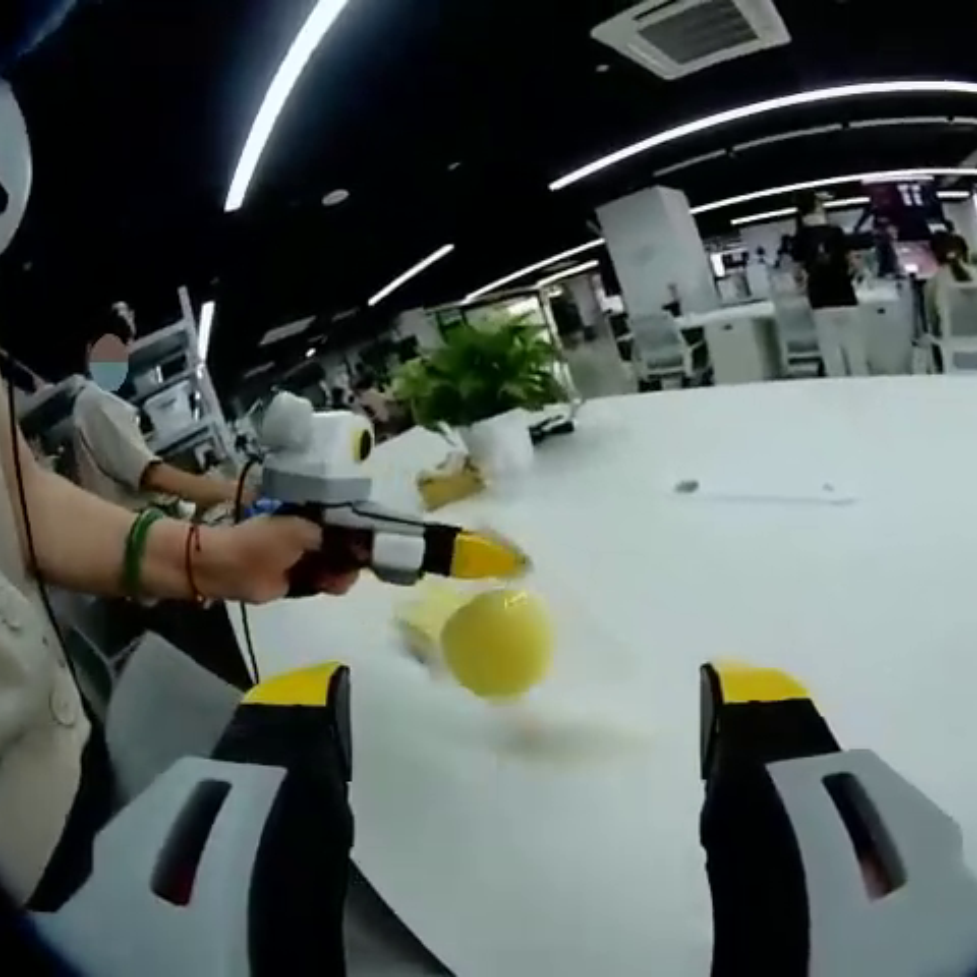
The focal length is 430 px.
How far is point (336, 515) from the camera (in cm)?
25.4
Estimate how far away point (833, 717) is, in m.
0.204
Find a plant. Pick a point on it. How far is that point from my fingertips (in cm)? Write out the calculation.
Where the fingertips would meet: at (559, 657), depth ≈ 12.8 cm
Plant: at (491, 367), depth ≈ 84.3 cm
Forward = object depth - fingertip depth = 84.3 - 12.8 = 71.5 cm
Right of the fingertips ≈ -7.6 cm
Down from the fingertips ≈ -28.6 cm
Distance = sqrt(forward^2 + right^2 + down^2) = sqrt(71.5^2 + (-7.6)^2 + (-28.6)^2) = 77.4 cm
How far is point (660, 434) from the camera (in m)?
0.851
